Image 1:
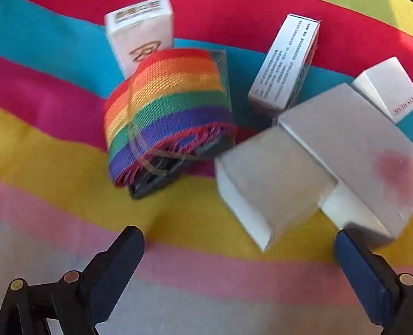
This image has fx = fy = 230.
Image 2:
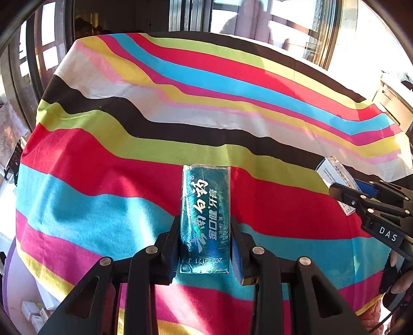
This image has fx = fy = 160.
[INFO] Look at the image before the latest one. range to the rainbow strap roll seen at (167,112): 4 in
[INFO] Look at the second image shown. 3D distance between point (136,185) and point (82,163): 3 in
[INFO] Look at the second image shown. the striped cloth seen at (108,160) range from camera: 6 in
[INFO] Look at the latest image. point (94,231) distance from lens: 5 in
